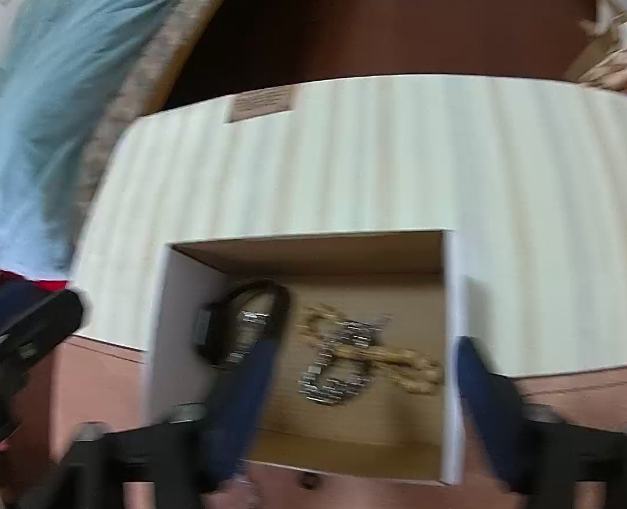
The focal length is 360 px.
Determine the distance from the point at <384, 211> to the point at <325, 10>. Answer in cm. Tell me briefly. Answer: roughly 117.2 cm
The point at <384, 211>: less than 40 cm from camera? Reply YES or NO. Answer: YES
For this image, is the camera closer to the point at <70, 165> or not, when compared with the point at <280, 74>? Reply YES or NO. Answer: YES
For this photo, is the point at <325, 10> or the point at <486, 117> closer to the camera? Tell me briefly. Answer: The point at <486, 117> is in front.
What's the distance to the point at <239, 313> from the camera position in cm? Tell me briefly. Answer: Roughly 26.2 cm from the viewpoint.
